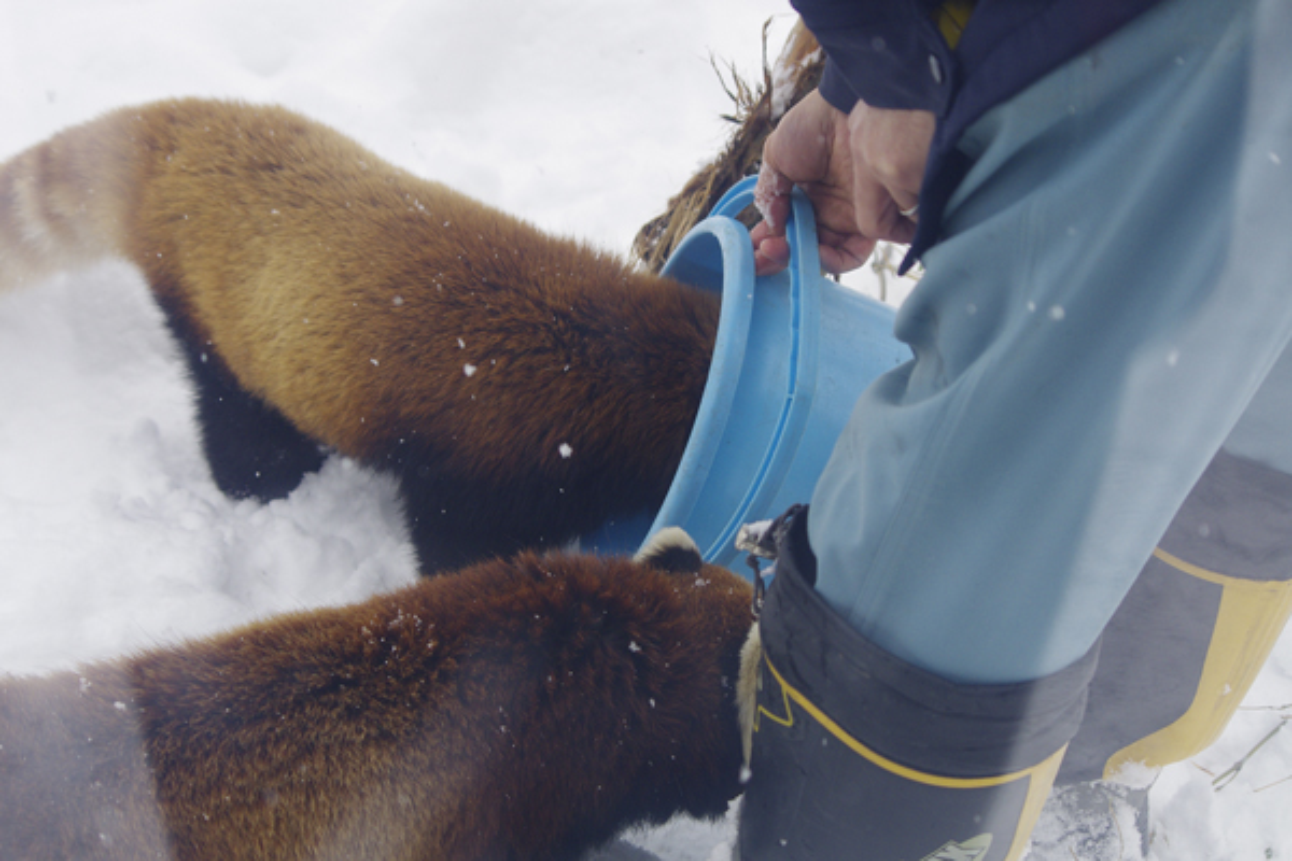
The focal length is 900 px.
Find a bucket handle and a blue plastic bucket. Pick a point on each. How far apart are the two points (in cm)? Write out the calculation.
Bucket handle: pixel (799, 358), depth ≈ 60.3 cm
Blue plastic bucket: pixel (763, 379), depth ≈ 64.4 cm
Difference across the image ≈ 2.3 cm
Depth difference = 64.4 - 60.3 = 4.1 cm
Straight-line distance = sqrt(difference across the image^2 + depth difference^2) = sqrt(2.3^2 + 4.1^2) = 4.7 cm
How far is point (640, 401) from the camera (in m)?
0.667
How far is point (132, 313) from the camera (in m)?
0.927
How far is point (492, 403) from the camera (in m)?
0.657
